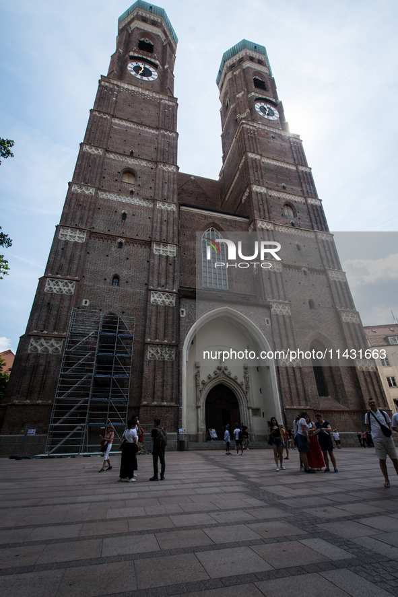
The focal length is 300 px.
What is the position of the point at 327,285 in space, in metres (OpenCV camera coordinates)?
(9.68, -0.96, 22.48)

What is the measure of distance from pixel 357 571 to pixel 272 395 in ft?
51.9

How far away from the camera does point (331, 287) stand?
22.2 m

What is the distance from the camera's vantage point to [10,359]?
124 feet

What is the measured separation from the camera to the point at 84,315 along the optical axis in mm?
16172

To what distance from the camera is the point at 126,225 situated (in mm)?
19734

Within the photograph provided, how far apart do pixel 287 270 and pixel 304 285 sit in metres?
1.62

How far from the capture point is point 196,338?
18.8 metres

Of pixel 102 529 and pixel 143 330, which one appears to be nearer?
pixel 102 529

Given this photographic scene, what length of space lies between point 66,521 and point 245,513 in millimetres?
2308

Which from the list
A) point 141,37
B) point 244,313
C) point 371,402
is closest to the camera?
point 371,402

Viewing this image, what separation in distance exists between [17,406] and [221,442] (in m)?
10.2

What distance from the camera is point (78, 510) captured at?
4242 mm

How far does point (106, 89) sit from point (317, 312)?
966 inches

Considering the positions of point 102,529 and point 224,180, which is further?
point 224,180

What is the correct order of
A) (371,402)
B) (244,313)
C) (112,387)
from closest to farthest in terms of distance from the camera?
(371,402) < (112,387) < (244,313)

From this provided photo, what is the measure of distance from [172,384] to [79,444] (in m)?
5.04

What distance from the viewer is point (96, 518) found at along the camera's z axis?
3.85 m

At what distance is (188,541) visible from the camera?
3066mm

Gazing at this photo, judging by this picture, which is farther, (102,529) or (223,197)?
(223,197)

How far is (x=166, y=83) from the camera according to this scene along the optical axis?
28.0 meters

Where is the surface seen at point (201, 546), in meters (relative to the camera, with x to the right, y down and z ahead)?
(0.02, 2.45, 2.95)

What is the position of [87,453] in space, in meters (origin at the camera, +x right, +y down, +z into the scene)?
(-4.76, 6.59, 12.72)
